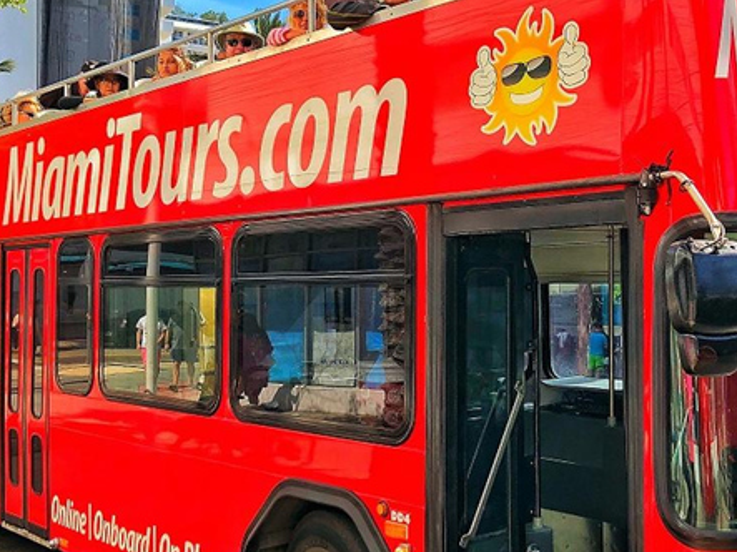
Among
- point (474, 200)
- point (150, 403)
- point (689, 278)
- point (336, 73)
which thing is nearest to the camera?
point (689, 278)

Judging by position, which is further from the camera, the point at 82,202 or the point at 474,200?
the point at 82,202

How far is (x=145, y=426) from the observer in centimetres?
610

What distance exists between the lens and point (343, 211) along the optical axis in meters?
4.65

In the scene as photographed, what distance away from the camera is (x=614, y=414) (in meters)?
5.22

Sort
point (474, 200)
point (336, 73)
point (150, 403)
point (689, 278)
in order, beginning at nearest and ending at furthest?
point (689, 278), point (474, 200), point (336, 73), point (150, 403)

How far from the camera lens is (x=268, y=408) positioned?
511 cm

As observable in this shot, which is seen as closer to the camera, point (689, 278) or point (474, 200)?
point (689, 278)

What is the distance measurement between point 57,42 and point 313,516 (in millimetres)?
78427

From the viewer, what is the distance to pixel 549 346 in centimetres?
546

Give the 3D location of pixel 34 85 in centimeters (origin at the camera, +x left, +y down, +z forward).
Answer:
(2526, -1444, 7671)

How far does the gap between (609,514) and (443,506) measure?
145 centimetres

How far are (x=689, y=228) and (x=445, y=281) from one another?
1196 mm

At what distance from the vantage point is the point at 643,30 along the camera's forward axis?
336cm

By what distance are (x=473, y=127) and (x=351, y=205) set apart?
32.3 inches

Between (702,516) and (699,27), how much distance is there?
1.58m

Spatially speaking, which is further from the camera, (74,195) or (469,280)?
(74,195)

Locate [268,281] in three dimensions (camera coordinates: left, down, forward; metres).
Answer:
(0.50, 0.03, 5.12)

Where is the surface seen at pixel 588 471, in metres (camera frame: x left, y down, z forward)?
(-1.17, 1.04, 5.30)

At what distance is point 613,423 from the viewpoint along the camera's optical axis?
5.22m

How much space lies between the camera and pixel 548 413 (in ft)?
18.1

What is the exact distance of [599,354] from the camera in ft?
17.7

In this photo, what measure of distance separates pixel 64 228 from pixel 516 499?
4.12 meters
